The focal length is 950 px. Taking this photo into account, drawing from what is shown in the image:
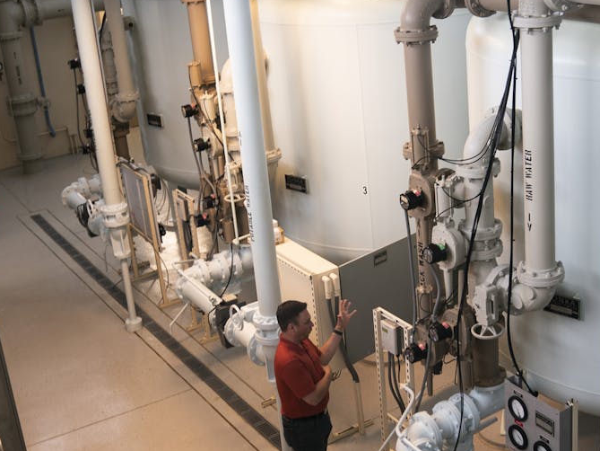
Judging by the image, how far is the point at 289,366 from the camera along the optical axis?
556 cm

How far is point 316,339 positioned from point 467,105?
220cm

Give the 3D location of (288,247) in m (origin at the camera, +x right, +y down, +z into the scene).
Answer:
(-0.09, 0.17, 7.47)

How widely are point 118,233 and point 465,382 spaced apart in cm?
441

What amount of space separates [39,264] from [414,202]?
250 inches

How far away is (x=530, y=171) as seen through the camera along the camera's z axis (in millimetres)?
5030

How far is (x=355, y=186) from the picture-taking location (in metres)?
7.78

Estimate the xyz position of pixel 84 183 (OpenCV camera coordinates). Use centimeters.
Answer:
(-234, -46, 1060)

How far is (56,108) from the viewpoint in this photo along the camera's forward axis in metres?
14.8

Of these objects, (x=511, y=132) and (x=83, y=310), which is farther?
(x=83, y=310)

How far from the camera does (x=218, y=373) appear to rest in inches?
328

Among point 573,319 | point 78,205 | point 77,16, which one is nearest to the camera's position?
point 573,319

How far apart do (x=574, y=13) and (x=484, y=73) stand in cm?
73

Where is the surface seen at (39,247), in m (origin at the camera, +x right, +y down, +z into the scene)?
(-3.07, 0.25, 11.58)

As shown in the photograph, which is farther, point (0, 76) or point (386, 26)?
point (0, 76)

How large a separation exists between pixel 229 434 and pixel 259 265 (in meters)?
1.67

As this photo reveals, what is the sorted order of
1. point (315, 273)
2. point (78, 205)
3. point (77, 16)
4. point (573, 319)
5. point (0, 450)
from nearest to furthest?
point (0, 450), point (573, 319), point (315, 273), point (77, 16), point (78, 205)

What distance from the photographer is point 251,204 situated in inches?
247

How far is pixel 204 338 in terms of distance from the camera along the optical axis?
898 cm

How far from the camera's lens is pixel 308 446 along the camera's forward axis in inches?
226

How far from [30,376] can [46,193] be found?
534 centimetres

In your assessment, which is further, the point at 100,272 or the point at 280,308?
the point at 100,272

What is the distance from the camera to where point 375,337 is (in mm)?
6554
